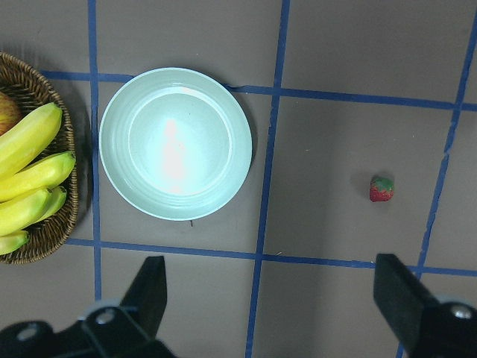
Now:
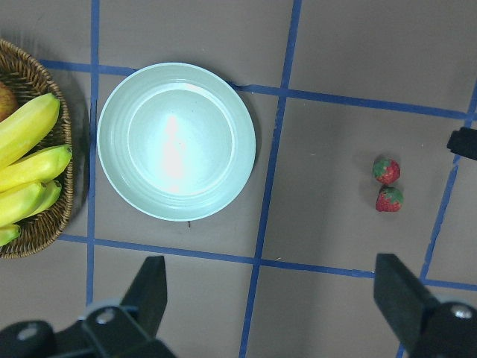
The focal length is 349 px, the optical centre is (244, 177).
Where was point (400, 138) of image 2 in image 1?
[391, 130]
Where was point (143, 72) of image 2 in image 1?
[141, 78]
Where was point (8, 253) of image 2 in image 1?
[18, 258]
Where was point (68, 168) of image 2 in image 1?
[72, 173]
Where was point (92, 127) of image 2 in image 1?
[94, 134]
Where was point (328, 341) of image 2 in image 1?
[331, 332]
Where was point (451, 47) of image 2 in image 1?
[436, 40]
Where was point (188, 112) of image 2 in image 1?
[185, 114]
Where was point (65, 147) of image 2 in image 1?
[69, 153]
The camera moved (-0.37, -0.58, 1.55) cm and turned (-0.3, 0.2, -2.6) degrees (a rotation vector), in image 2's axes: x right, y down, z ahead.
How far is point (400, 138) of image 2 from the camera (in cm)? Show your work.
In image 1: (391, 130)
Lens distortion: small
With the camera's turn undone = (391, 130) rotated by (0.3, -0.2, 2.6) degrees = (392, 135)
Disparity in x = 392 − 400 = -8 px, too small to triangulate
Estimated depth ≈ 44.8 cm
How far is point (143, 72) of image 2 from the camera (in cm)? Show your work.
In image 1: (141, 78)
Lens distortion: small
With the camera's turn undone = (141, 78) rotated by (0.3, -0.2, 2.6) degrees = (144, 71)
Disparity in x = 144 − 143 = 1 px, too small to triangulate
Estimated depth ≈ 41.0 cm
